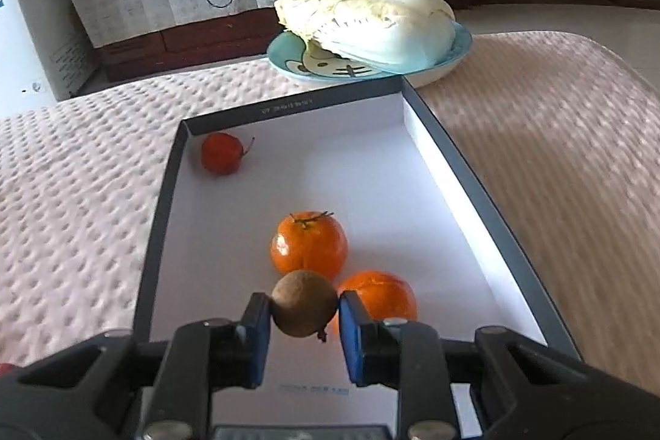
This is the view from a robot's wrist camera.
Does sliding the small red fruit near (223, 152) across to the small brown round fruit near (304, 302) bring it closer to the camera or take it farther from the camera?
closer
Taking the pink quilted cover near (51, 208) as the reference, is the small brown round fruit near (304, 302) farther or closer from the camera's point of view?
closer
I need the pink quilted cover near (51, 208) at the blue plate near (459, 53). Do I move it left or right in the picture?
right
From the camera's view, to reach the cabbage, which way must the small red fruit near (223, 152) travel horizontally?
right
